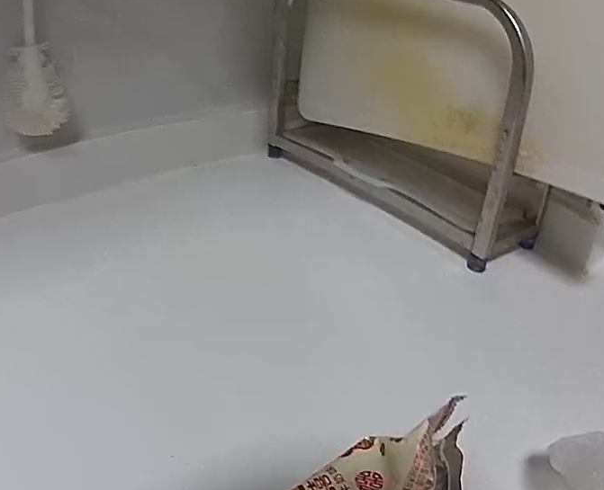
**Please tell me the depth of the metal rack near (482, 35) as seen from the camera.**
12.0 in

**Camera distance of the brush near (32, 80)?**
12.7 in

**For this image, is the camera closer to point (50, 111) or not, when compared with point (518, 81)?**
no

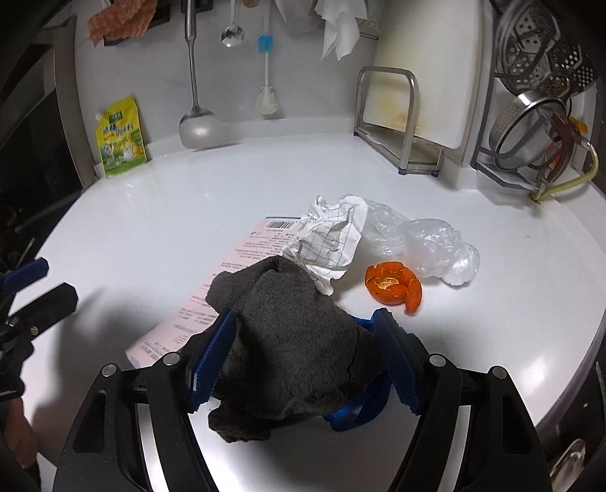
**Please tell me the depth of the blue strap near (356, 410) as seen from the camera.**
4.0 in

**Camera distance of point (186, 221)?**
9.6 in

**For this image, is the camera closer to the grey cloth near (287, 340) or not, when compared with point (214, 207)?**
yes

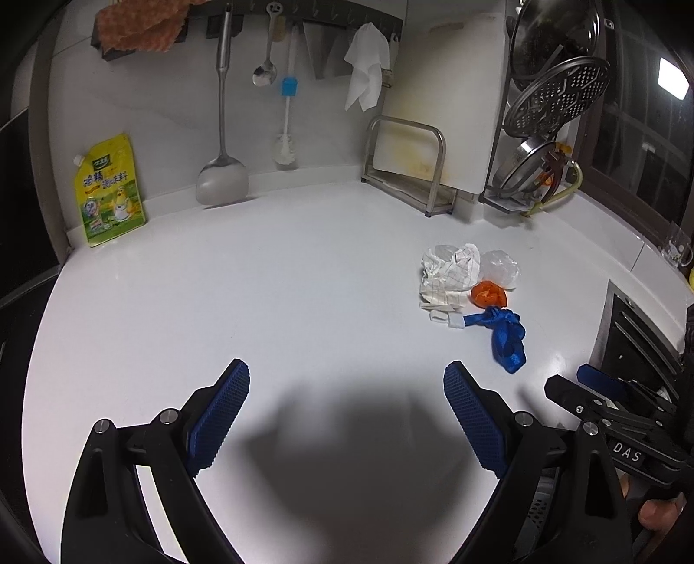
**Please tell me the depth of the blue strap near (505, 336) as seen from the camera.**
8.9 in

**Camera distance of the white counter near (260, 282)?**
11.0 in

**For this image, is the camera closer to point (506, 117) or not, when compared with the orange scrap near (488, 294)?**
no

